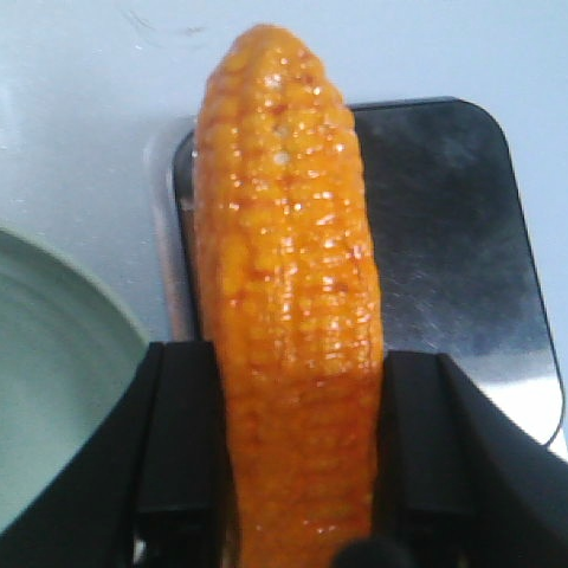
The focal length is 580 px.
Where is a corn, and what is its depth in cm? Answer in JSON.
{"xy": [289, 283], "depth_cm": 10.1}
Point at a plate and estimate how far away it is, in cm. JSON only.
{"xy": [33, 352], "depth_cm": 19.5}
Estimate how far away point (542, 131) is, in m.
0.29
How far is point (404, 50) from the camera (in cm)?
27.2
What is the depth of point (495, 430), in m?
0.09
